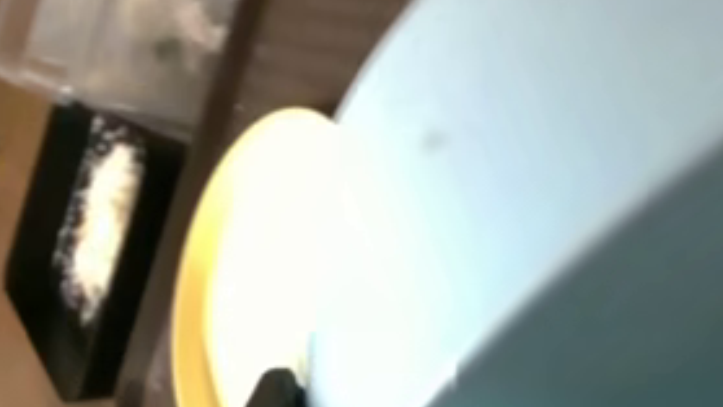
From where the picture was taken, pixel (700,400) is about 14 centimetres away.
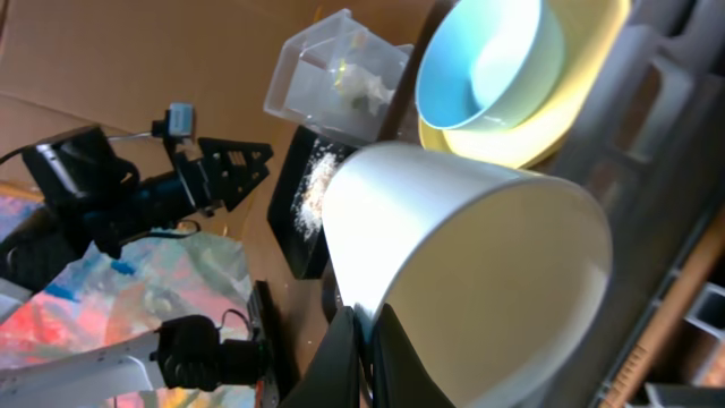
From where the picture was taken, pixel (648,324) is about 16 centimetres away.
